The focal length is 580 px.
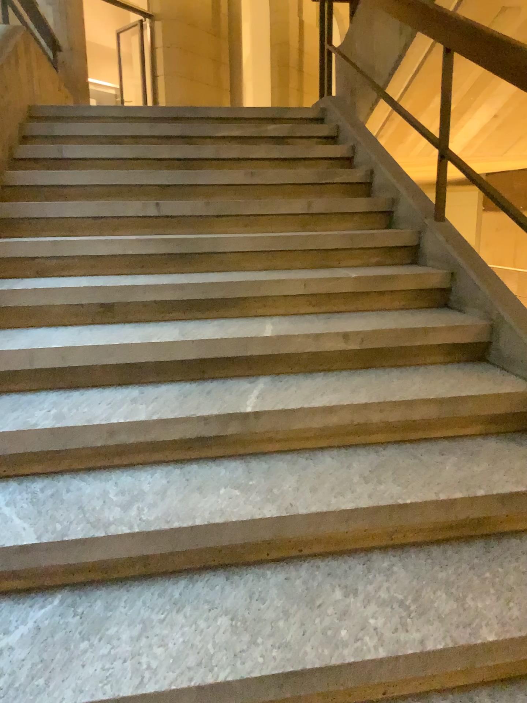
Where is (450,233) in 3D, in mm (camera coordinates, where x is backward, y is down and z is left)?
(-2486, -471, -802)

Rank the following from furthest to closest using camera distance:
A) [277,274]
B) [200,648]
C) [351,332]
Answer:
[277,274]
[351,332]
[200,648]

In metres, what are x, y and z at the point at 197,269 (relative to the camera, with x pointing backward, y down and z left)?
(-2.50, -0.32, 0.28)

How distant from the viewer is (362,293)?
2.40 metres

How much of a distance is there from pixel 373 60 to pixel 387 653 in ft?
11.4

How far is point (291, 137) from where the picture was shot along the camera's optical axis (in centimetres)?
384

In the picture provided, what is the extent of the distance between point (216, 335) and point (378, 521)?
2.80ft

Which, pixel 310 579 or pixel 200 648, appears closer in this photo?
pixel 200 648

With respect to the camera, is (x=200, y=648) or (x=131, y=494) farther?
(x=131, y=494)

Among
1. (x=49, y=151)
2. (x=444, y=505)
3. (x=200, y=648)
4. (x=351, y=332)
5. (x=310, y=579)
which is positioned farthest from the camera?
(x=49, y=151)

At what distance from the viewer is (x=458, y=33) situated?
7.52ft

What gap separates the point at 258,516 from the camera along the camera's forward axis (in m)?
1.42

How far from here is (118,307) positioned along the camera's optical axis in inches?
87.7

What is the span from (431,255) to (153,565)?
5.82 ft

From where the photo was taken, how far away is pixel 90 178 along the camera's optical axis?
10.1 feet

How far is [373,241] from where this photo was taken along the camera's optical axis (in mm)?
2639

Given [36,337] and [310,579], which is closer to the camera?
[310,579]

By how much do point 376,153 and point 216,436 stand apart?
7.27ft

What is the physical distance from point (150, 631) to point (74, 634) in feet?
0.53

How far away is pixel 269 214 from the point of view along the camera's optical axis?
9.58ft

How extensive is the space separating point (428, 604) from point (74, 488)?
0.93m

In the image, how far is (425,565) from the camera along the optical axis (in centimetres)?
145

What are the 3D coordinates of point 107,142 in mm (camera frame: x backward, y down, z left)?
(-3463, -1195, 924)
